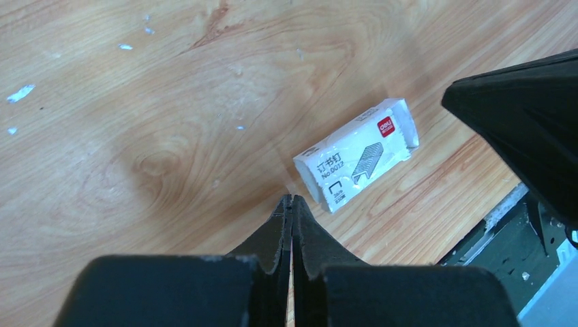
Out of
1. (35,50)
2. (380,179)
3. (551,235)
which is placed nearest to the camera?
(35,50)

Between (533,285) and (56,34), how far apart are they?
0.38m

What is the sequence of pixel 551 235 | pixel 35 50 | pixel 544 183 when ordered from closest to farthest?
pixel 35 50 < pixel 544 183 < pixel 551 235

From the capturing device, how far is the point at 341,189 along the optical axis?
0.14 meters

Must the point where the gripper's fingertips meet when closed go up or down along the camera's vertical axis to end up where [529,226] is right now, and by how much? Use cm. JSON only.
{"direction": "down", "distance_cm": 3.5}

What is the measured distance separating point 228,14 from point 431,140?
0.466 ft

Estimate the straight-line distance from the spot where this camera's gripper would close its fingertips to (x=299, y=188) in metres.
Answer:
0.009

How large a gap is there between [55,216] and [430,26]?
210 mm

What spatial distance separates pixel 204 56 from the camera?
124 mm

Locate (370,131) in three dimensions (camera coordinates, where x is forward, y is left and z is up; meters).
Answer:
(0.144, -0.037, 0.017)

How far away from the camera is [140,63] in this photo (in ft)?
0.38

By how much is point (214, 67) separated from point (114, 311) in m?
0.11

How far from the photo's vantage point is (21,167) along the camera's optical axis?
0.10 m

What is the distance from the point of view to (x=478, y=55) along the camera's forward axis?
0.637ft

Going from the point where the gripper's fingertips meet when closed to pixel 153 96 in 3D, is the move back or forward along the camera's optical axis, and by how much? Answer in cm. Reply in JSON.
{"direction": "back", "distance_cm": 3.1}

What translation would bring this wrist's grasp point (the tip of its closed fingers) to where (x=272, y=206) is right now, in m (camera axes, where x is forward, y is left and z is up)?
(0.001, 0.009, -0.003)

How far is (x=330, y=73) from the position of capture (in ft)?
0.49

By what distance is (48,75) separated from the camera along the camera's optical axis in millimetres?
104

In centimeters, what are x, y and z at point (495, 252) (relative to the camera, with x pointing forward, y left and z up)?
(24.1, -16.7, -7.1)

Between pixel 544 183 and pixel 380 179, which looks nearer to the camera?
pixel 544 183

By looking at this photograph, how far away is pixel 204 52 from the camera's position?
12.4 cm

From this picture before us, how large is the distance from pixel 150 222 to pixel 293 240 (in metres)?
0.07

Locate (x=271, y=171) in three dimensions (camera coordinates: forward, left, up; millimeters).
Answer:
(147, 11, -2)

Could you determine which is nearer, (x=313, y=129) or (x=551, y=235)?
(x=313, y=129)

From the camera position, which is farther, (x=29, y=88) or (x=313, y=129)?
(x=313, y=129)

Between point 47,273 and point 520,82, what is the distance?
202 mm

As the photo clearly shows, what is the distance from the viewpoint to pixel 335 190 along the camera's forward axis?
0.14m
